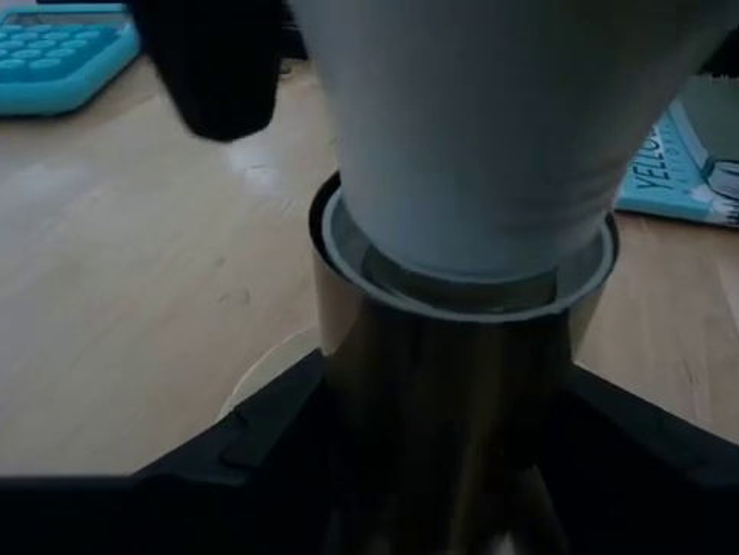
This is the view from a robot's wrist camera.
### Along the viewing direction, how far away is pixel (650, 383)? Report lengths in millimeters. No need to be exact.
130 mm.

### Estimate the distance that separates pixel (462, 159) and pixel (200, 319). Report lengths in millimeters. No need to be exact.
122 mm.

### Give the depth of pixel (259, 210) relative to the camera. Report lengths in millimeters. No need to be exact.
201 mm.

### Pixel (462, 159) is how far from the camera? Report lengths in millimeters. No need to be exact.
51 mm.

